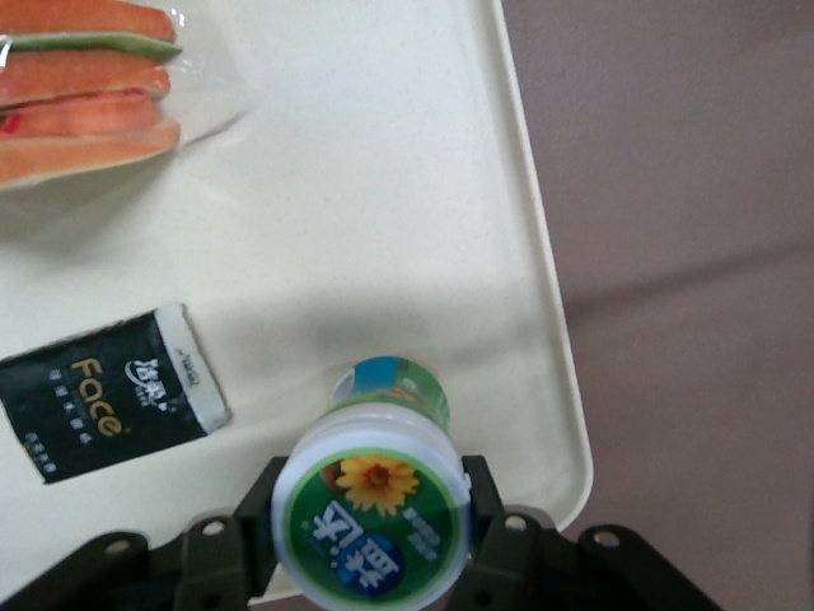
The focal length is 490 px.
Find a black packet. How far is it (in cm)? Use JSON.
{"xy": [106, 393], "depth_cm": 18.8}
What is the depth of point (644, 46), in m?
0.19
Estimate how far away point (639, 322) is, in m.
0.21
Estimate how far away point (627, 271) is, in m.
0.21
